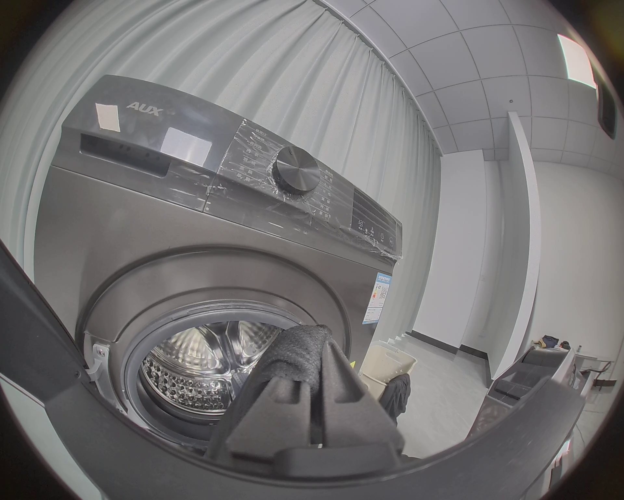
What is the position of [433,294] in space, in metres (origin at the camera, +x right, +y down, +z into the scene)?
(1.608, 0.588, 1.898)

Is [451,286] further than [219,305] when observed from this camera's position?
Yes

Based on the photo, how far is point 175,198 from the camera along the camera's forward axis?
0.428 feet

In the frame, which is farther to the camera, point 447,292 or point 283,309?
point 447,292

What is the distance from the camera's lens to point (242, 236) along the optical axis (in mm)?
174

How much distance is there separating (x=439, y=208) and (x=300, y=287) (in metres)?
2.747

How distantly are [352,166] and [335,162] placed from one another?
0.446 feet

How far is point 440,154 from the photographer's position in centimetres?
216.0

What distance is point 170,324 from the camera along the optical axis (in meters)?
0.141

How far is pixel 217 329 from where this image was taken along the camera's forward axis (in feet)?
1.388

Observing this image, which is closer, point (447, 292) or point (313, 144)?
point (313, 144)

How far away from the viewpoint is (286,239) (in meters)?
0.203

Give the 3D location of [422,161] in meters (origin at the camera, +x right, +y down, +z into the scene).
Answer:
(1.320, -1.043, 1.642)

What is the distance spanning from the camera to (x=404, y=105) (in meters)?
1.388

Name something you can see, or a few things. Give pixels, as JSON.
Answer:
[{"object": "cloth", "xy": [295, 351]}]

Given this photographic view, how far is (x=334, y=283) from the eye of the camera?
0.854ft

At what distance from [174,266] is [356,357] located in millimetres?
379

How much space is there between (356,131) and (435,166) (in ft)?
6.240
